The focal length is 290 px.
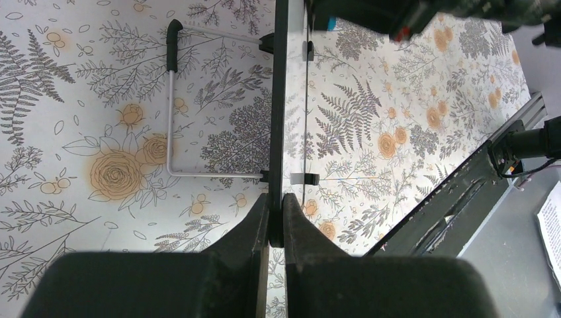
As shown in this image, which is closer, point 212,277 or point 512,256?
point 212,277

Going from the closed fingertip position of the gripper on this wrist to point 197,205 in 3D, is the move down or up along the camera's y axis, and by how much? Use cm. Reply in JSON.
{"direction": "down", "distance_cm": 2.3}

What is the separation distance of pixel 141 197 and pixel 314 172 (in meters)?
0.20

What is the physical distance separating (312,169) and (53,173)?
0.26 metres

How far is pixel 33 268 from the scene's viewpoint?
214 mm

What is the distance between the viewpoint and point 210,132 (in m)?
0.30

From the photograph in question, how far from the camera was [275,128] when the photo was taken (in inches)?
4.84

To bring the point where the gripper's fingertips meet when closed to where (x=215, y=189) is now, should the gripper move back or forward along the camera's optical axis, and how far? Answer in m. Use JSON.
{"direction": "forward", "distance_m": 0.144}

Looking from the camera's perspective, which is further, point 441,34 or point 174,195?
point 441,34

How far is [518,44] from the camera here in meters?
0.79

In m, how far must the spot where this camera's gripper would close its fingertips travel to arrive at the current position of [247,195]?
0.17

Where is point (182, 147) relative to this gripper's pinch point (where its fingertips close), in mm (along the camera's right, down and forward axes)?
(-95, -34, 131)

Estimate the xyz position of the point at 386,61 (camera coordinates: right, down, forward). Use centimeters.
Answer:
(17.2, -16.2, 46.3)

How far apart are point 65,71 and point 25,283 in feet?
0.56

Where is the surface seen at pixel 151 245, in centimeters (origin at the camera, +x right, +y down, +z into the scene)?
(-11.7, 7.6, 25.7)

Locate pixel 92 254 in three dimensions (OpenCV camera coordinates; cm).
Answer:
(-2.3, 1.1, 3.5)

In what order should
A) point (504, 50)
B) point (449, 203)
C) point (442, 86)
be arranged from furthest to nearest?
point (504, 50) → point (442, 86) → point (449, 203)

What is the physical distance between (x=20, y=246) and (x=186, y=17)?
0.822 ft

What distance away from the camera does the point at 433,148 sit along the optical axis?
505 millimetres

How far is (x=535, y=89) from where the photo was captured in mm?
815

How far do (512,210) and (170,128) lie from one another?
2.406ft

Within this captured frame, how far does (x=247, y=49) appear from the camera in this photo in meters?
0.33

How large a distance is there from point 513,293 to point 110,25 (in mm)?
819

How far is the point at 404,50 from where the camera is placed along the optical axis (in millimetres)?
492

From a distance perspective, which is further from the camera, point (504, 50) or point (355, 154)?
point (504, 50)

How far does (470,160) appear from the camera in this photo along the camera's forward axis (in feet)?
1.85

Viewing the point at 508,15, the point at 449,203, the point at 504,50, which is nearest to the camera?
the point at 508,15
